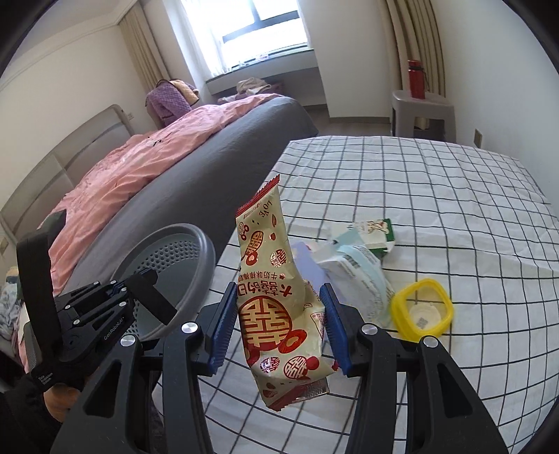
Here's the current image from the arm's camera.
Question: Tell me how far into the scene pixel x=189, y=277 sits, measured from the camera.
Answer: 0.479m.

Question: Tell me which of pixel x=202, y=393 and pixel x=175, y=138 is more distant from the lens.
Answer: Pixel x=175, y=138.

Question: Estimate the distance between the camera and pixel x=118, y=247.
Answer: 0.413m.

Question: How far away from the viewer does pixel x=324, y=308 sit?
Answer: 0.099m.

Question: What's the distance from my viewpoint to pixel x=225, y=265?
Answer: 0.304m.

Question: Camera distance of pixel x=234, y=132?
Answer: 0.726m.

